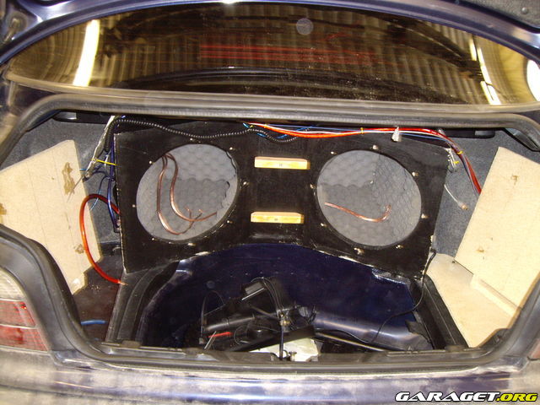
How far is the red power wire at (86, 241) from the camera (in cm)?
143.3
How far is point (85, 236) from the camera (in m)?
1.379
